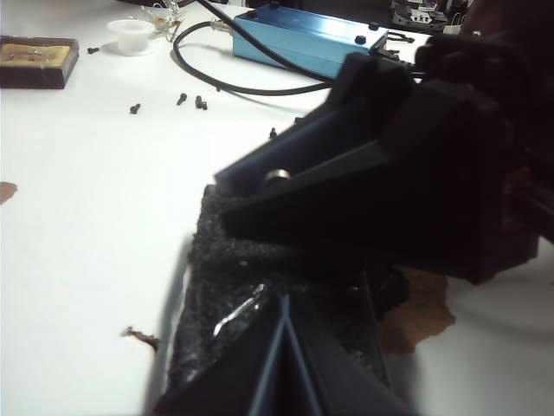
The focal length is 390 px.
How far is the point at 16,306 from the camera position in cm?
15.5

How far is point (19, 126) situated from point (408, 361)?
0.874ft

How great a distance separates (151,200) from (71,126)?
3.89 inches

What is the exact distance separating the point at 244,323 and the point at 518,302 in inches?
5.59

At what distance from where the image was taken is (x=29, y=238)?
18.3 cm

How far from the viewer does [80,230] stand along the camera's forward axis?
0.190m

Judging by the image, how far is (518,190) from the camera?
0.109 m

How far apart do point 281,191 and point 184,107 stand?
0.205 metres

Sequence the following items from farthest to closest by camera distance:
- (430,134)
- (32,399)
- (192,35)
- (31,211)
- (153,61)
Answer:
(192,35) → (153,61) → (31,211) → (32,399) → (430,134)

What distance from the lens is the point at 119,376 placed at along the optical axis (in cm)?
13.9

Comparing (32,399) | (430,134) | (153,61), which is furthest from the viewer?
(153,61)

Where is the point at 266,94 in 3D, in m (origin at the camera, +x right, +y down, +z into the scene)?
(-0.016, -0.097, 0.330)

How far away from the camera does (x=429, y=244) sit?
121mm

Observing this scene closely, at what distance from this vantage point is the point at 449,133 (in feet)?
0.336

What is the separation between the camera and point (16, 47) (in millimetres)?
324

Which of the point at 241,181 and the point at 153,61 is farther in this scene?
the point at 153,61

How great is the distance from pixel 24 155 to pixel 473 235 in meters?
0.241

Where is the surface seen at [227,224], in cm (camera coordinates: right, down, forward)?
(-2.0, 0.5, 13.8)

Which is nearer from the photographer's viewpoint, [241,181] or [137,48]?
[241,181]

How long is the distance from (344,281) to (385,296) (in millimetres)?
52

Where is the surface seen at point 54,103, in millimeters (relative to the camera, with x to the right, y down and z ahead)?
(-165, -76, 283)

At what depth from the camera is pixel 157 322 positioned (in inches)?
6.18

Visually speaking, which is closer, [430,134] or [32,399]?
[430,134]
